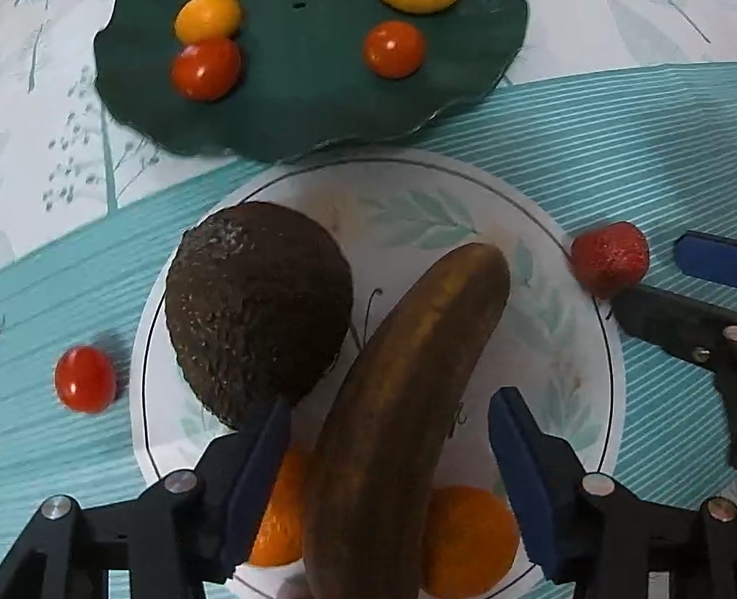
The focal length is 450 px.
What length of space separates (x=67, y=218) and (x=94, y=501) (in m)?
0.136

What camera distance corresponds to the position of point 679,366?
164mm

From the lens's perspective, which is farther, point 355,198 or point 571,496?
point 355,198

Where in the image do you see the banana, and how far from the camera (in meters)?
(402,447), 0.113 meters

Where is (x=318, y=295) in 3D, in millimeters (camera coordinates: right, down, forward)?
(-15, -1, 130)

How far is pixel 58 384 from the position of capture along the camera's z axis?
5.56 inches

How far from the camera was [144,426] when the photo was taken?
0.159 metres

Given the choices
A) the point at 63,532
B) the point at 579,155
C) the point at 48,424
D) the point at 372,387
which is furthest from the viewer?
the point at 579,155

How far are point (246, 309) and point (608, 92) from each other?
0.728ft

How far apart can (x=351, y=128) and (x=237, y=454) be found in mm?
139

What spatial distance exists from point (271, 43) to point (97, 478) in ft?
0.744

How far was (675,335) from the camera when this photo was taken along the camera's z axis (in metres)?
0.109

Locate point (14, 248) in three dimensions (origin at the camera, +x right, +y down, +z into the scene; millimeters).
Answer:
(-190, -25, 181)

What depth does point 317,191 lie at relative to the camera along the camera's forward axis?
185 millimetres

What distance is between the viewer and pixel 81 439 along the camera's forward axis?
6.18 inches

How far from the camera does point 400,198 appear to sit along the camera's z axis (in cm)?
18.4

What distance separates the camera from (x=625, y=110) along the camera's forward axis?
200mm

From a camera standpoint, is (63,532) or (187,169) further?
(187,169)
